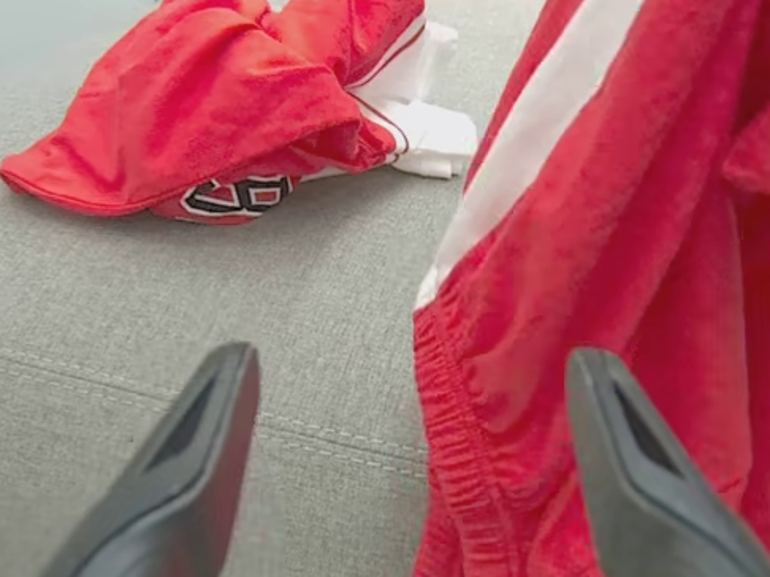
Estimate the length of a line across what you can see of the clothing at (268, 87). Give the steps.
True span ≈ 21.6 cm
Edges: (38, 141), (452, 45)
Apparent span = √((452 − 38)² + (141 − 45)²) = 425 px
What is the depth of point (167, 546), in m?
0.073
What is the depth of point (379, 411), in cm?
29.8
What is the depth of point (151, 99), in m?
0.327
